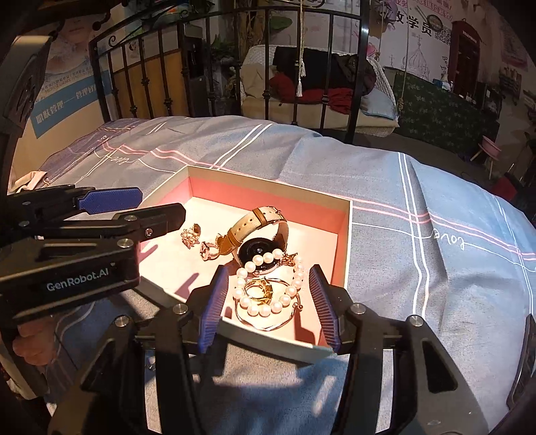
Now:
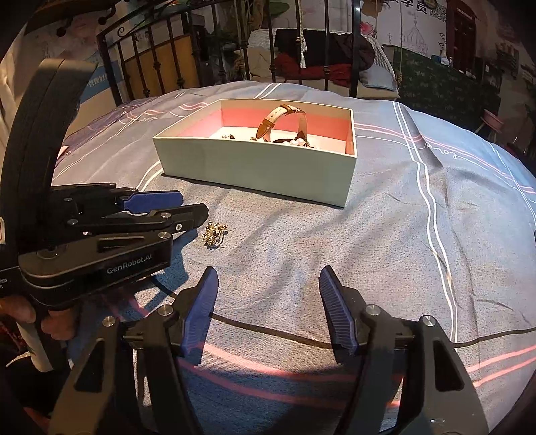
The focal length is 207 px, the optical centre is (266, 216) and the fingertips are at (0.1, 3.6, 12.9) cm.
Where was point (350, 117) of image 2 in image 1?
[348, 207]
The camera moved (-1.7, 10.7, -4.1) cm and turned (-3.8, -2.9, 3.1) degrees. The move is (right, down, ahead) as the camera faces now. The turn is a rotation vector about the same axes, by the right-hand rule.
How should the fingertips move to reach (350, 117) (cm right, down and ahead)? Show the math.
Same point in image 1: (348, 207)
Lens distortion: too large to triangulate
Depth ≈ 22.4 cm
Right of the camera ≈ 10.5 cm
Down from the camera ≈ -12.5 cm
From the fingertips = (right, down, depth) - fingertips = (10.5, -12.5, 22.4) - (0.1, 3.6, 12.9) = (10.4, -16.1, 9.5) cm
Would the fingertips close on that exact spot? no
